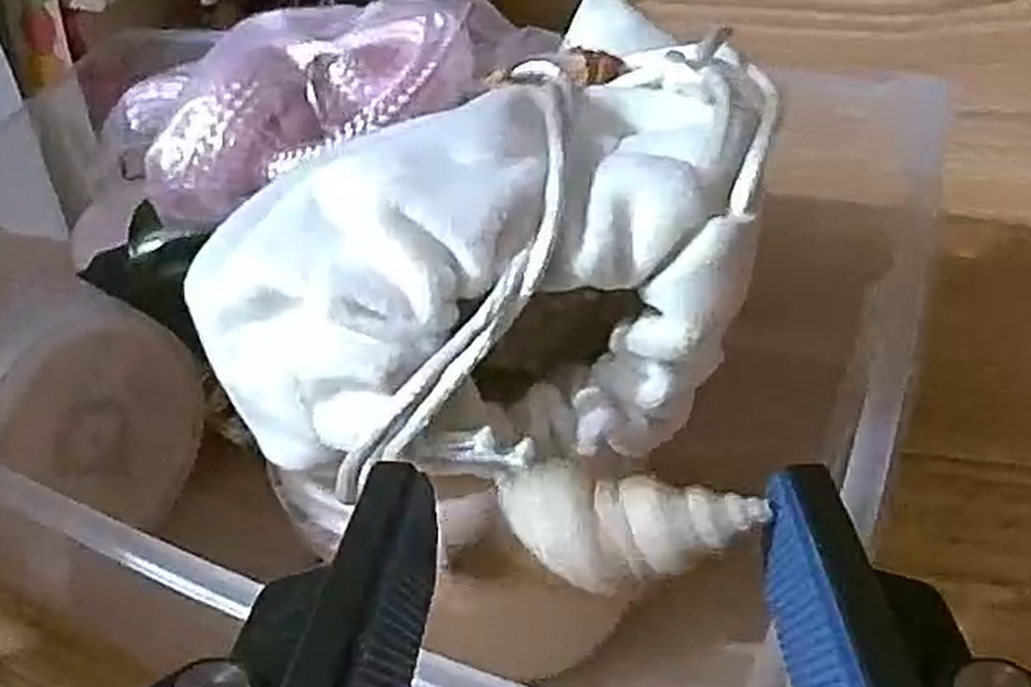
Measured across, the white drawstring pouch comes to 52 mm.
From the viewpoint of this photo, the white drawstring pouch is 118 mm away.
